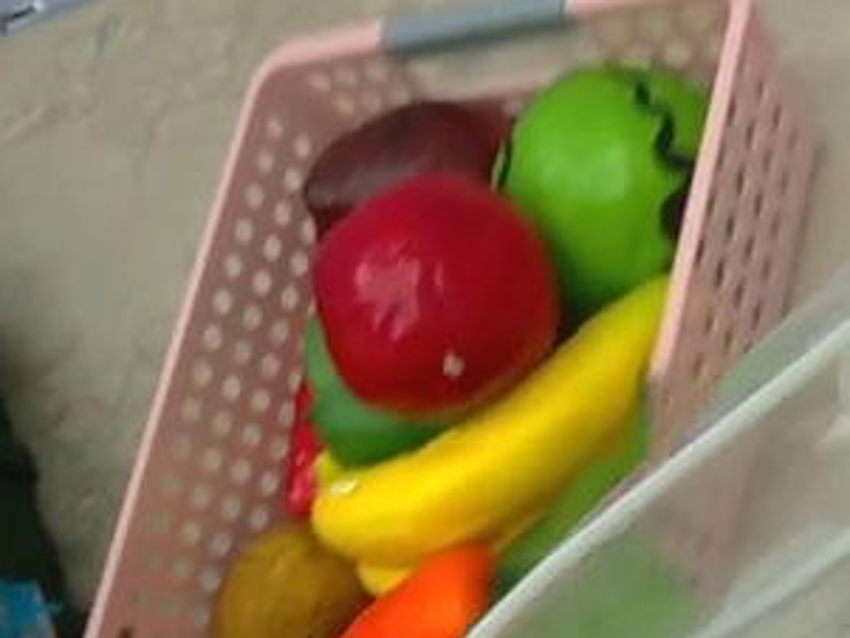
- I'm wondering whether the food near 430,275 is less wide than 2 inches.
(A) Yes (B) No
- (B) No
